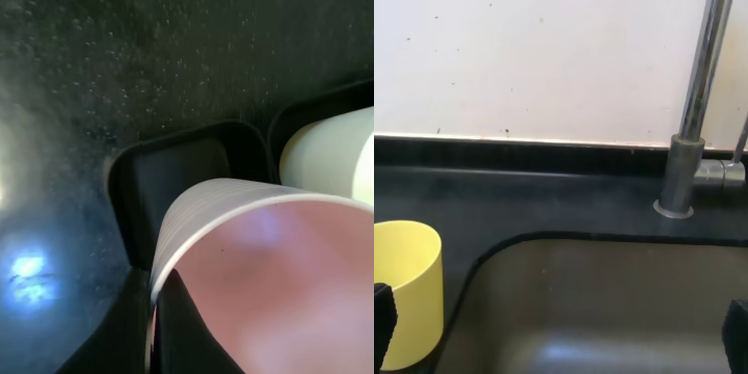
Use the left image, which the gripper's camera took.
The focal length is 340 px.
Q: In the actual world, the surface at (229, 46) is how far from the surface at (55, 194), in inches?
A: Roughly 5.7in in a straight line.
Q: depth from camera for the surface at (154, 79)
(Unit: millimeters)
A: 211mm or so.
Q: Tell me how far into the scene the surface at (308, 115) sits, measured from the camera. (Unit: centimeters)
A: Estimated at 24.7cm.
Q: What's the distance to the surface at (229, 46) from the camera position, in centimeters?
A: 22.3cm.
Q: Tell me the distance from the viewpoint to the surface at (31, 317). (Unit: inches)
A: Somewhere near 7.9in.
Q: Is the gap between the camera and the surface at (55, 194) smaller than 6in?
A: no
